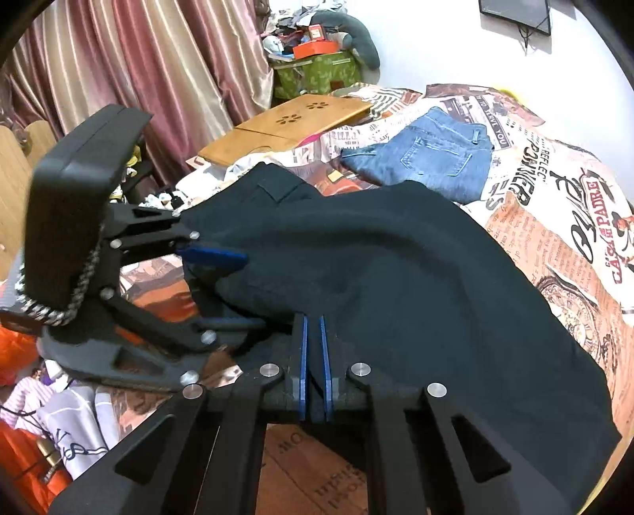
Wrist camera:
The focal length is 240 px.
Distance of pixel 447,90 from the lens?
approximately 50.4 centimeters
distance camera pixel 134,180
approximately 92.1 centimeters
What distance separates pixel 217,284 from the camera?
approximately 19.3 centimeters
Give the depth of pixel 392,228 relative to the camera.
approximately 18.7 centimeters
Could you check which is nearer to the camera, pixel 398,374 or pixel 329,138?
pixel 398,374
